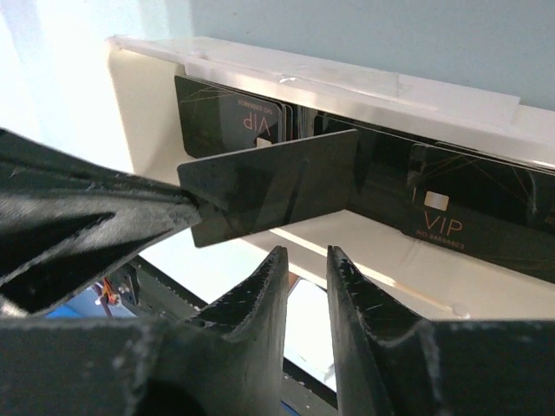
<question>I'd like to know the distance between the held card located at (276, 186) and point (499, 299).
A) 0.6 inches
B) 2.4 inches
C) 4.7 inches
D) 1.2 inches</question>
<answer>C</answer>
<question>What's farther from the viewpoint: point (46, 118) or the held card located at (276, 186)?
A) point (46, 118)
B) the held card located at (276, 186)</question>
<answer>A</answer>
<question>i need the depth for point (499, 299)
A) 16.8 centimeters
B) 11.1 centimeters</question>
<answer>A</answer>
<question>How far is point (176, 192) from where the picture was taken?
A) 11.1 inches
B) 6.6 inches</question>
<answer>B</answer>
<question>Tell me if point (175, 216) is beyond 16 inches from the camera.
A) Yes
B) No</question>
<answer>B</answer>
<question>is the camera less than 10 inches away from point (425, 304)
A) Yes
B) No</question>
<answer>A</answer>
